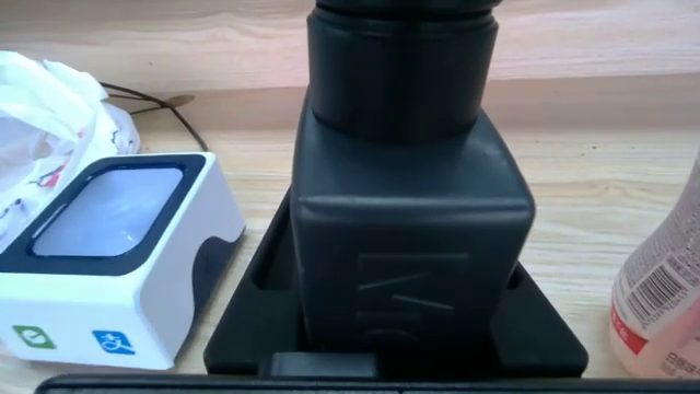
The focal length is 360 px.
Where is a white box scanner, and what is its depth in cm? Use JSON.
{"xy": [113, 264], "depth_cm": 17.0}
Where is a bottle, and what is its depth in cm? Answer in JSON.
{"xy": [654, 311], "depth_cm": 13.5}
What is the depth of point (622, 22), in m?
0.366
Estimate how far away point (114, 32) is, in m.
0.503
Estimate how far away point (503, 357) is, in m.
0.066
